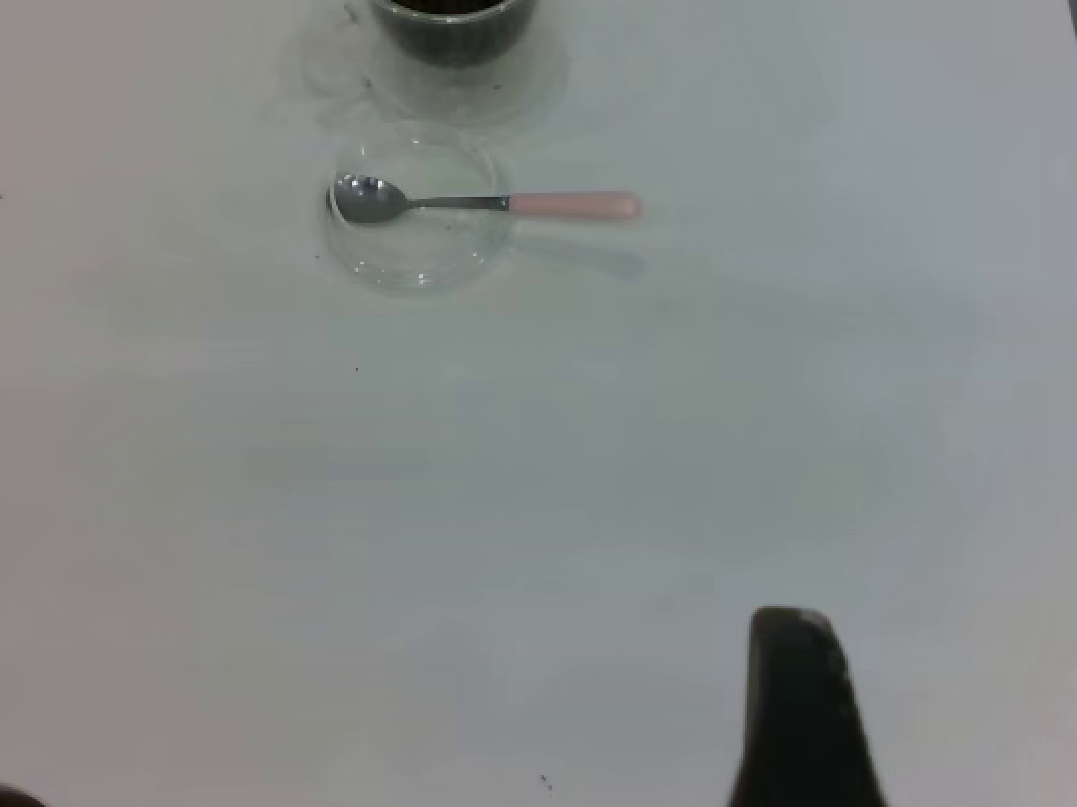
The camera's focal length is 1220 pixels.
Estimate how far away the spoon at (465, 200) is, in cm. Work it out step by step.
True size ≈ 14.1 cm
Opposite edges: (329, 200), (639, 200)
Apparent size = 639 − 329 = 310 px
Depth = focal length × true size ÷ apparent size = 1220 × 14.1 ÷ 310 = 55.5 cm
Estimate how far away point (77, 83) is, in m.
0.594
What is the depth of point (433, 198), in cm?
56.3
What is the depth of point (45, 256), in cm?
54.6
